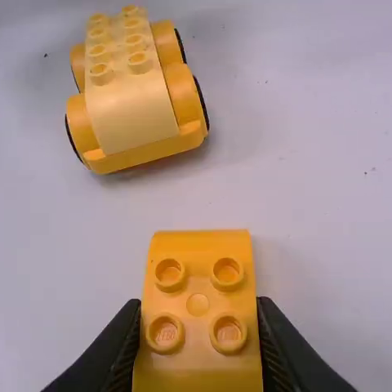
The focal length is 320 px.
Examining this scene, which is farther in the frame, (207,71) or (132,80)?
(207,71)

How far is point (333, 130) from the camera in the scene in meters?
0.142

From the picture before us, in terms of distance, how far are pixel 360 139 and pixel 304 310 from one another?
79 millimetres

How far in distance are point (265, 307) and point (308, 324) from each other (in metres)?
0.024

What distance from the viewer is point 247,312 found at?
0.271 ft

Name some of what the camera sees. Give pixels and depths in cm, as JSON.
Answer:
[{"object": "yellow block", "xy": [198, 300], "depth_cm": 8.5}]

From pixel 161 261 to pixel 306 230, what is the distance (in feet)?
0.185

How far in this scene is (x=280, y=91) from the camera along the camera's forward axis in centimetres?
16.4

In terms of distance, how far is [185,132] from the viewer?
133 millimetres

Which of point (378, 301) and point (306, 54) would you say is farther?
point (306, 54)

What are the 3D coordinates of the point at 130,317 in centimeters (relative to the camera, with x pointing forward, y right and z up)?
(7.9, -1.6, -3.0)

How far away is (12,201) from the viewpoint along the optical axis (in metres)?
0.153

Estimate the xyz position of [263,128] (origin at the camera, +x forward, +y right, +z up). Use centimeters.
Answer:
(15.0, 3.2, 3.2)

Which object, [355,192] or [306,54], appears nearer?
[355,192]

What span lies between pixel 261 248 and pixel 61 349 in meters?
0.077

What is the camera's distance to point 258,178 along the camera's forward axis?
0.438ft

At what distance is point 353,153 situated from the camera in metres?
0.132

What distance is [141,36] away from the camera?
0.450ft
